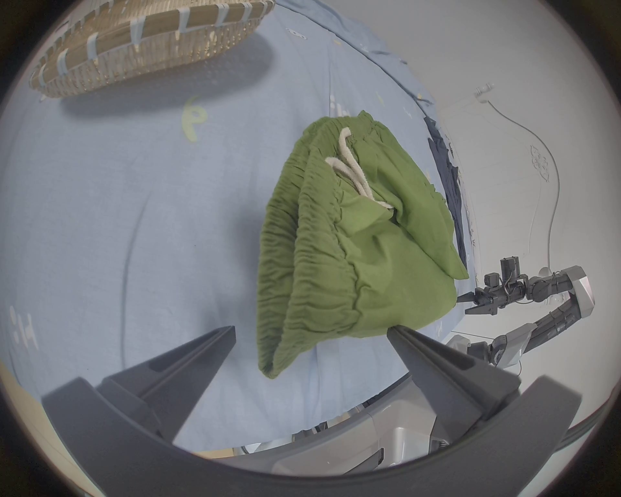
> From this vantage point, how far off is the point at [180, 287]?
8.5 cm.
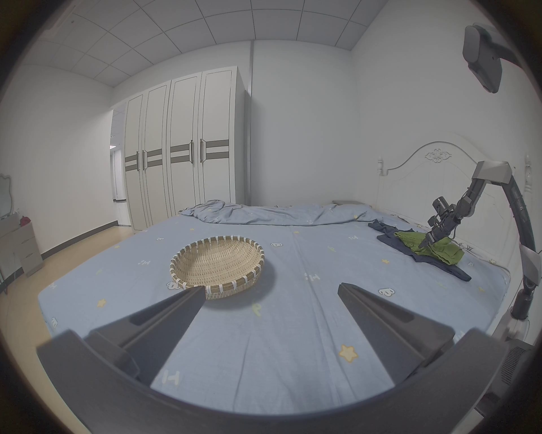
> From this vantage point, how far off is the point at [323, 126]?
168.2 cm.
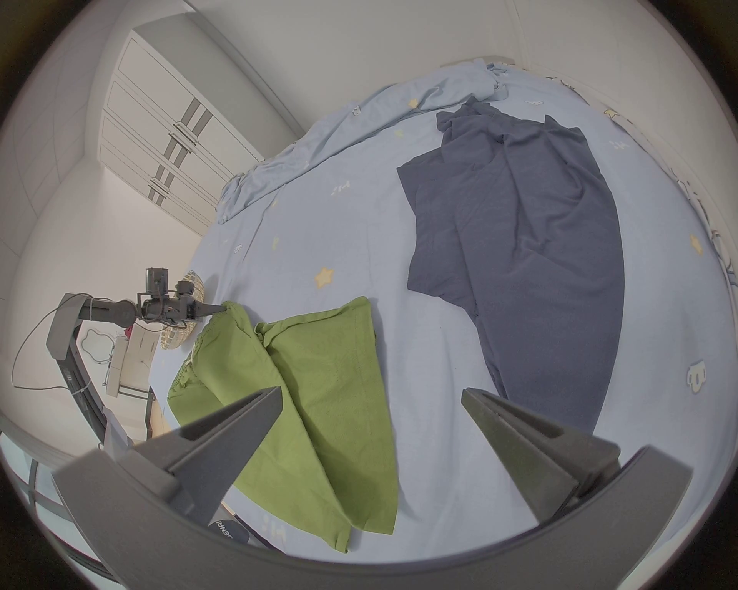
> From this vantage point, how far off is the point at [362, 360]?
20.8 cm.
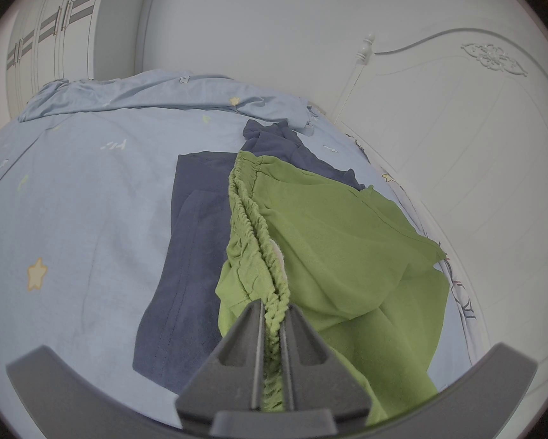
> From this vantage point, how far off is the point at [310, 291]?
11.8 cm.
